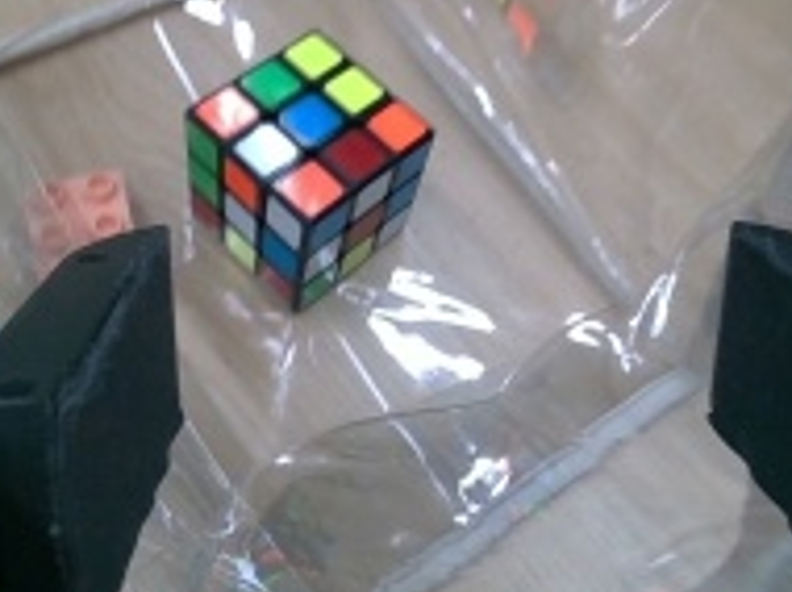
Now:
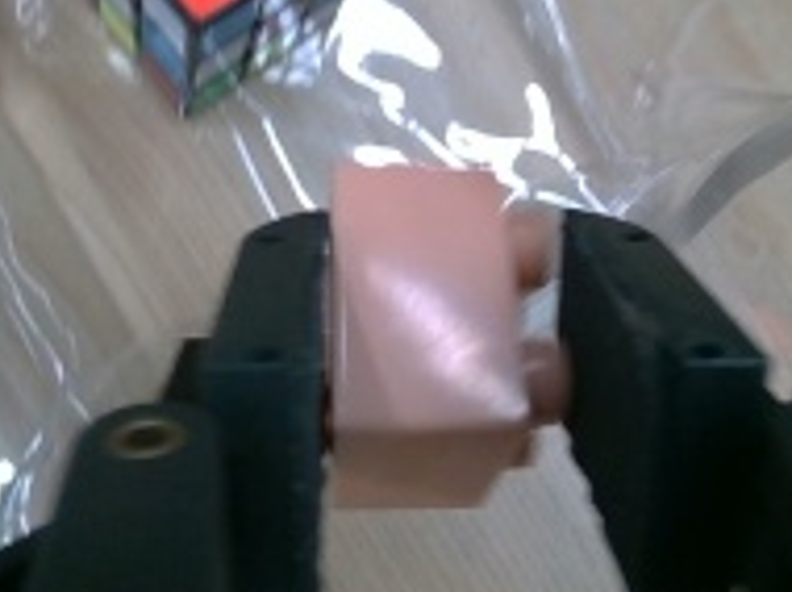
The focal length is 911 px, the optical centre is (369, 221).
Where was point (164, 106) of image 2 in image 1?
[278, 305]
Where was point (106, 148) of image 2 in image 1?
[237, 341]
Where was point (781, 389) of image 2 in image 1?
out of view
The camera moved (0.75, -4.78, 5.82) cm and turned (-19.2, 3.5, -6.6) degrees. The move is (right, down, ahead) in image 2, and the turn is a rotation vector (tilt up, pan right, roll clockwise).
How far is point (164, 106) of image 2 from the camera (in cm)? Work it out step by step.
Same point in image 1: (278, 305)
Lens distortion: small
With the camera's turn undone = (278, 305) rotated by (19.2, -3.5, 6.6) degrees = (226, -20)
Disparity in y = -20 - 106 = -126 px
Pixels from centre = -20 - 221 = -241 px
Depth = (focal length · move down - pixels from centre · move ahead) / disparity = (911 · (-4.78) - (-241) · 5.82) / (-126) = (-4354.58 - (-1402.62)) / (-126) = -2951.96 / (-126) = 23.4 cm
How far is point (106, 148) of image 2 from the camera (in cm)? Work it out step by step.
Same point in image 1: (237, 341)
Lens distortion: small
With the camera's turn undone = (237, 341) rotated by (19.2, -3.5, 6.6) degrees = (181, 13)
Disparity in y = 13 - 148 = -135 px
Pixels from centre = 13 - 221 = -208 px
Depth = (focal length · move down - pixels from centre · move ahead) / disparity = (911 · (-4.78) - (-208) · 5.82) / (-135) = (-4354.58 - (-1210.56)) / (-135) = -3144.02 / (-135) = 23.3 cm
